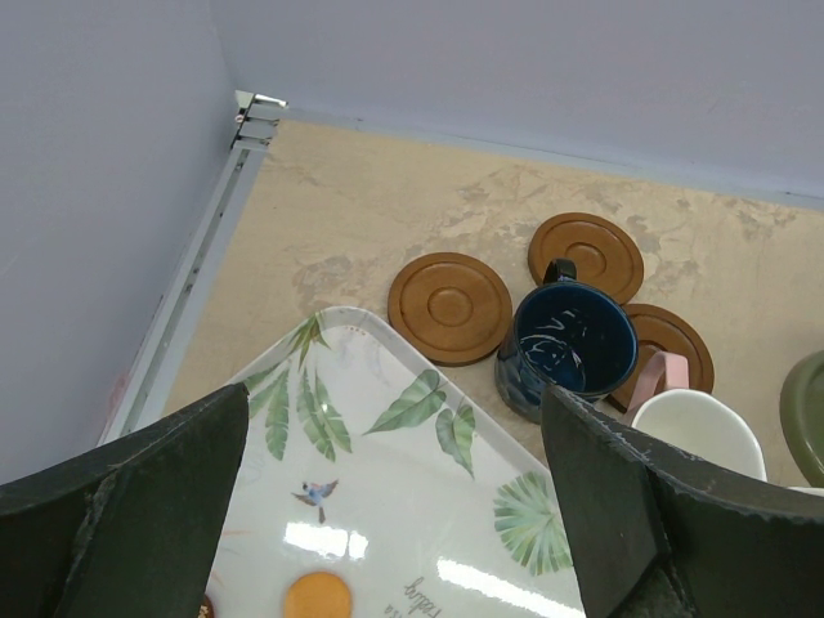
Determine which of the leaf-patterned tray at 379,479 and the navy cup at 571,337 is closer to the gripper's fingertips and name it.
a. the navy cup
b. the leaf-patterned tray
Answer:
b.
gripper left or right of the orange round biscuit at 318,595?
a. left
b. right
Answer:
b.
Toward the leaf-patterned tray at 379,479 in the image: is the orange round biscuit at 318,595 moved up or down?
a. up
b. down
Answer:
a.
